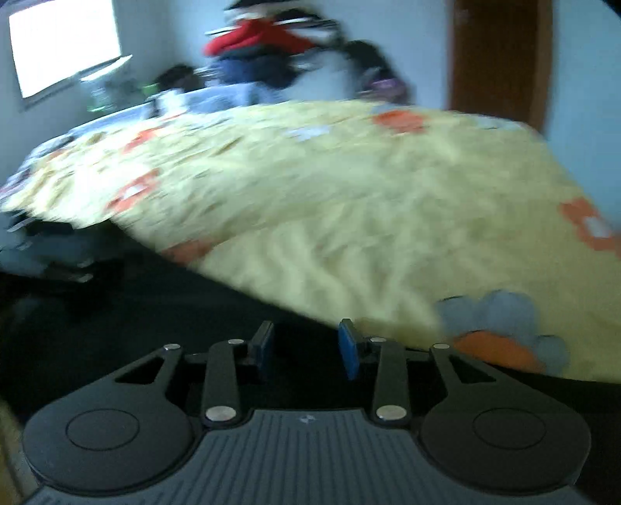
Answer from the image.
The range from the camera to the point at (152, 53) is 2.0 m.
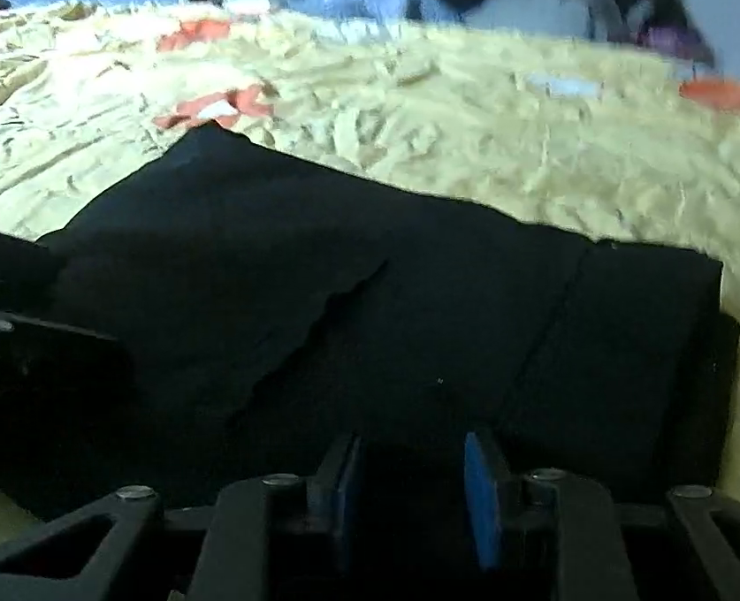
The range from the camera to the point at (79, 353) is 0.2 m.
